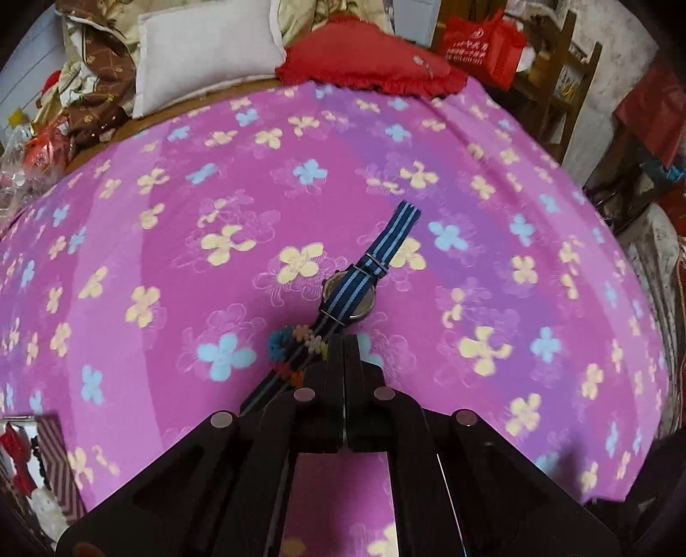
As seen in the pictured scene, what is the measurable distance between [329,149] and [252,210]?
0.126 meters

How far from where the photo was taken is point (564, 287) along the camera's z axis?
22.4 centimetres

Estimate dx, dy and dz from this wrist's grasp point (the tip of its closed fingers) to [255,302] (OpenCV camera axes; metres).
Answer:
(-0.064, -0.018, 0.065)

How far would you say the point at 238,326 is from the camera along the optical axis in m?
0.186

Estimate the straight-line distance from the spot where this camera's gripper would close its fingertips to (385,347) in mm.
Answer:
67

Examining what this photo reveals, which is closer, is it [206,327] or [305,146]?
[206,327]

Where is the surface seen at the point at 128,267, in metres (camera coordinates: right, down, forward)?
(-0.208, -0.013, 0.199)

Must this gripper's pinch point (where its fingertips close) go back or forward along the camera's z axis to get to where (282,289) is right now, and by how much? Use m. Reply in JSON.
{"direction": "forward", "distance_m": 0.072}

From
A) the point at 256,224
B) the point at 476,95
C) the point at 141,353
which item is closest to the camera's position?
the point at 141,353

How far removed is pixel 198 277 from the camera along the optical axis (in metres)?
0.201

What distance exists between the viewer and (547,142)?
0.764 metres

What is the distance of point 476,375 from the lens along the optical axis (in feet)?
0.586

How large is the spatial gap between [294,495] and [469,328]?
185mm

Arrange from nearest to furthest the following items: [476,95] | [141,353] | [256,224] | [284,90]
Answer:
[141,353] < [256,224] < [284,90] < [476,95]

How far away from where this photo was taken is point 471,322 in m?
0.199

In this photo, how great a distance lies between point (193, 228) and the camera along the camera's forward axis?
0.737ft

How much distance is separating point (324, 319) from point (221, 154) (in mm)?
248

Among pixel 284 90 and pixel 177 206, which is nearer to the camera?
pixel 177 206

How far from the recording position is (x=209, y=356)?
0.567 feet

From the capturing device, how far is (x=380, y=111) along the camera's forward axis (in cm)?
35.5

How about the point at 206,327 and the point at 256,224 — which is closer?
the point at 206,327

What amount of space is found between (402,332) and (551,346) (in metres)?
0.162

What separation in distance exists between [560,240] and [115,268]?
1.735 ft

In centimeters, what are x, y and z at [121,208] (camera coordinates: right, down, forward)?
(-26.8, -8.9, 23.4)

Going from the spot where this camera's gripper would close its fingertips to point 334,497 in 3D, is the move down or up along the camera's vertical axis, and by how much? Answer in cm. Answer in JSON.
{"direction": "down", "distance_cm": 11.1}

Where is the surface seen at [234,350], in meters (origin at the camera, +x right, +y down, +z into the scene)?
(-0.076, 0.051, 0.177)

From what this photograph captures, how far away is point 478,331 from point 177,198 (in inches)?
12.82
